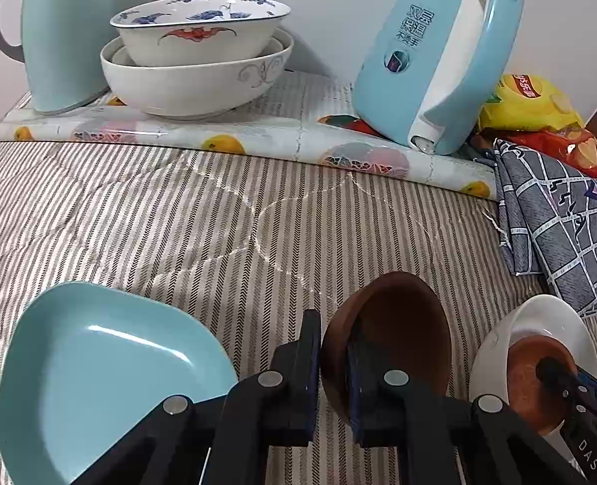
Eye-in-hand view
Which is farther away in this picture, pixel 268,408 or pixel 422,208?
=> For pixel 268,408 versus pixel 422,208, the deeper object is pixel 422,208.
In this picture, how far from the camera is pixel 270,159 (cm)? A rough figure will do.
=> Pixel 270,159 has a depth from the camera of 26 cm.
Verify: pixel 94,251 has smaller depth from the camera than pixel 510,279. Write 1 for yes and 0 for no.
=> 1
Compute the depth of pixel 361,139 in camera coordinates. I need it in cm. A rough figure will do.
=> Judging by eye, pixel 361,139 is 26 cm from the camera.
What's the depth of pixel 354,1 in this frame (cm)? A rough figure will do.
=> From the lens, pixel 354,1 is about 29 cm away.
